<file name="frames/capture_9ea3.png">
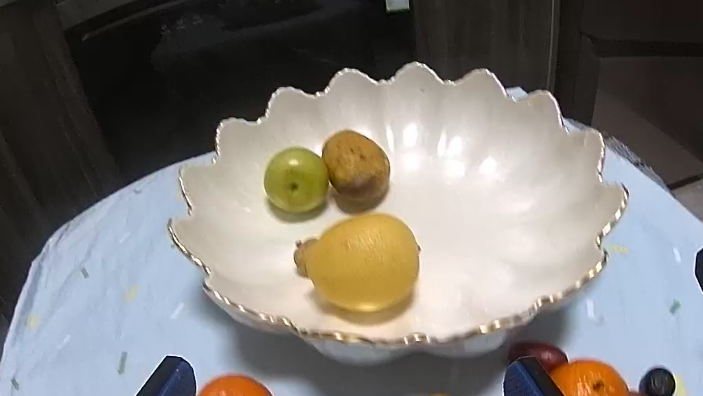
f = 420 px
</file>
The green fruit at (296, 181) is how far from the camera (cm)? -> 30 centimetres
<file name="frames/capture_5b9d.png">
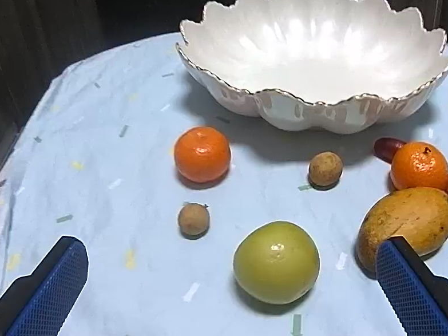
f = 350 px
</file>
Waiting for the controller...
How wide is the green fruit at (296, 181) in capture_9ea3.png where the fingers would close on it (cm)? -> 5 centimetres
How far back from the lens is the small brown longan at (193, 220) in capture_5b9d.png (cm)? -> 23 centimetres
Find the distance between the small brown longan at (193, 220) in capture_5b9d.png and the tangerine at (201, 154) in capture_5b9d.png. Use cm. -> 5 centimetres
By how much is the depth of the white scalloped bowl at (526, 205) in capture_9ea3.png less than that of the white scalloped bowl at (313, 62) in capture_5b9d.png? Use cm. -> 12 centimetres
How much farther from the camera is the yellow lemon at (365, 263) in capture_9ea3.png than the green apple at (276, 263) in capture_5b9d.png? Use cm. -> 4 centimetres
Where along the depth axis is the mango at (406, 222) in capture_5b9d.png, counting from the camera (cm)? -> 19 centimetres
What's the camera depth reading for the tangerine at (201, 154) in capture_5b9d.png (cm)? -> 26 centimetres
